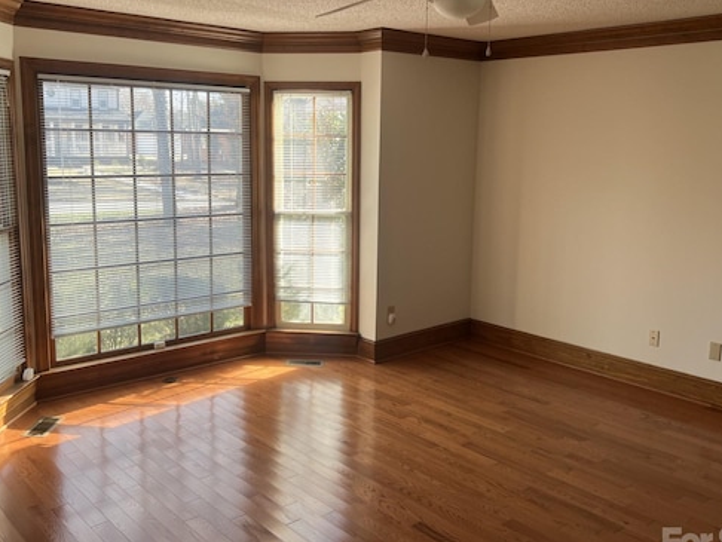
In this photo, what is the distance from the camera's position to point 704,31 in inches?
175

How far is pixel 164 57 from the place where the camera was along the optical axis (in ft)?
15.5

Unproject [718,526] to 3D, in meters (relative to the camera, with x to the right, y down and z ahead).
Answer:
(1.62, 1.16, 3.23)

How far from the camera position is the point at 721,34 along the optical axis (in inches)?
172

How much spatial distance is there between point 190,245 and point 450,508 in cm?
277

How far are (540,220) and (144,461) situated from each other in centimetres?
347

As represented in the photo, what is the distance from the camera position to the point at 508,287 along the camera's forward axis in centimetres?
583

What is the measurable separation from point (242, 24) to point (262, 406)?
2.59 meters

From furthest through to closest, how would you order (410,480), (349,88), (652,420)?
(349,88), (652,420), (410,480)

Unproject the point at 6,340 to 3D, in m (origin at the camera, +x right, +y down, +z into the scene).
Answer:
(-2.13, 0.42, 4.13)

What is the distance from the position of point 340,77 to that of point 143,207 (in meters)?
1.75

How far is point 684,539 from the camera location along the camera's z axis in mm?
3105

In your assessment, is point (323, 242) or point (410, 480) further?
point (323, 242)

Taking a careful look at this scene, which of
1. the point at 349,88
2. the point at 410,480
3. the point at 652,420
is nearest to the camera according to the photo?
the point at 410,480

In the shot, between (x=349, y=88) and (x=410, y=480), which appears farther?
(x=349, y=88)

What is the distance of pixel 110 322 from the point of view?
4.74 m

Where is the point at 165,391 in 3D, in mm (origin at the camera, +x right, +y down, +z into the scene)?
(-1336, 822, 4735)

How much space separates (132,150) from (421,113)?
2178 millimetres

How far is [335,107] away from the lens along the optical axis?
527 centimetres

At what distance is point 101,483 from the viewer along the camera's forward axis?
3.44 meters

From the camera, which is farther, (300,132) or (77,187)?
(300,132)

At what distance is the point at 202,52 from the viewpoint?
4.91 m

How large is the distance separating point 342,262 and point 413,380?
3.60 ft
